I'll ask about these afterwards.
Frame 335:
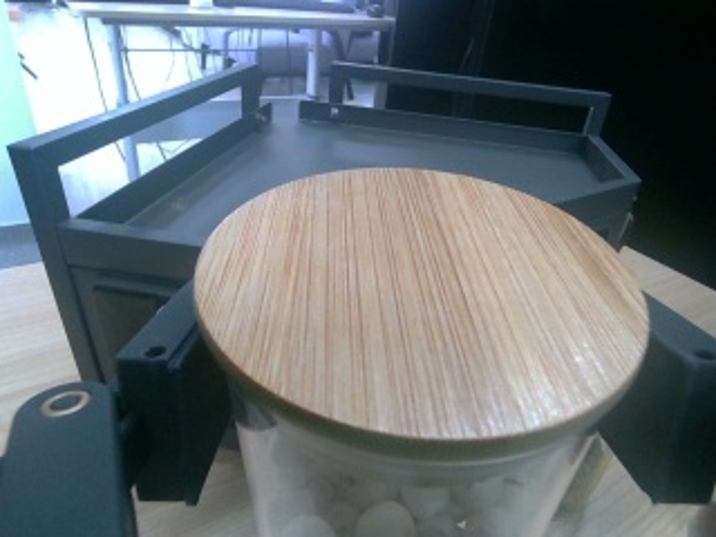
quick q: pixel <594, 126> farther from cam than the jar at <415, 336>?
Yes.
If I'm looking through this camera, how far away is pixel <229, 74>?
About 364 millimeters.
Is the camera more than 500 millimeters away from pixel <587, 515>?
No.
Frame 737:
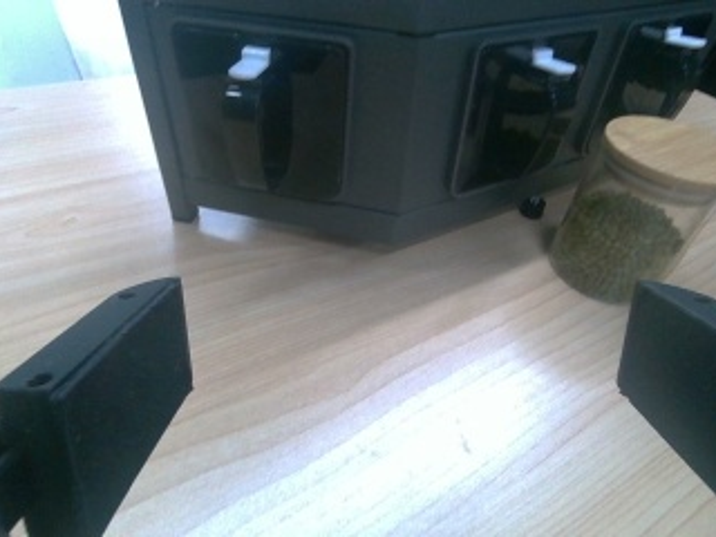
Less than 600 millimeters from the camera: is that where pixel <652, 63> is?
Yes.
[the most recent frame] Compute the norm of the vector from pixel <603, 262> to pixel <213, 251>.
About 218 millimeters.
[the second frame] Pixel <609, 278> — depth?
About 266 millimeters.
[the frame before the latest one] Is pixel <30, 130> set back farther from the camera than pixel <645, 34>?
Yes.
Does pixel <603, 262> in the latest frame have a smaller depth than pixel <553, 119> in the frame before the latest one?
Yes.
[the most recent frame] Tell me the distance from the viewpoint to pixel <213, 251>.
About 280 millimeters.
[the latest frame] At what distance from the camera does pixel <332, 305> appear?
About 258 millimeters.
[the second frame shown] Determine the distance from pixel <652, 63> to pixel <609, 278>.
About 128 millimeters.
